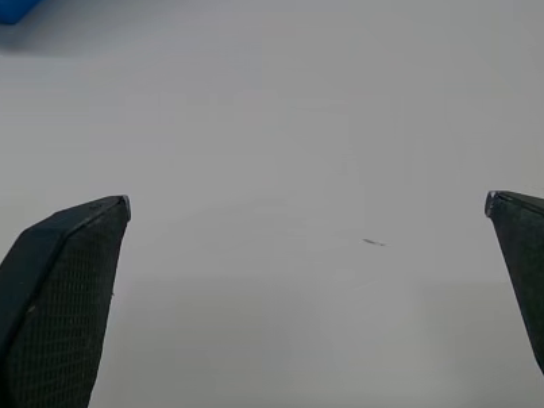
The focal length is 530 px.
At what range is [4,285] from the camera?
0.07 m

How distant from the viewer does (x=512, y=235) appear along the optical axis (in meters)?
0.10

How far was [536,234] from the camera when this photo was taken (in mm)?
88

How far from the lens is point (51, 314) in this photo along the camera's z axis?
0.07 metres

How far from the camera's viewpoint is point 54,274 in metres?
0.07

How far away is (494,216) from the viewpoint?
104 mm

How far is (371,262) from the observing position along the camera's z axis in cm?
15.0

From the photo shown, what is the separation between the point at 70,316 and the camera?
0.07 metres

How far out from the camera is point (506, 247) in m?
0.10
